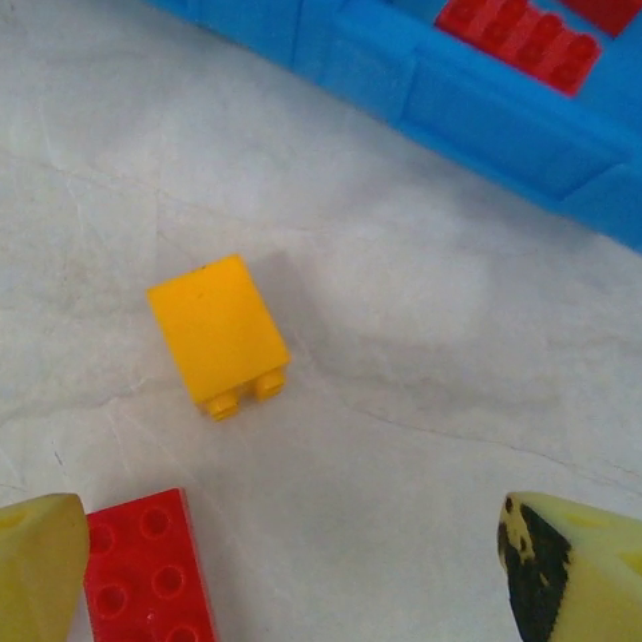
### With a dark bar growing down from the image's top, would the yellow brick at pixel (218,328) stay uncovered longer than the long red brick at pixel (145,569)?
no

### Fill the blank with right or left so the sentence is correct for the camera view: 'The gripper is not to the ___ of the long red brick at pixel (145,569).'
left

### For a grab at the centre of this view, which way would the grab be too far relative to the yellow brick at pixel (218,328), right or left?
right

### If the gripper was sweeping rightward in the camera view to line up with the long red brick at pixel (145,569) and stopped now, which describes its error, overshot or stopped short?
overshot

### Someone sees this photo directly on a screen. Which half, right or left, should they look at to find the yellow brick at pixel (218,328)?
left

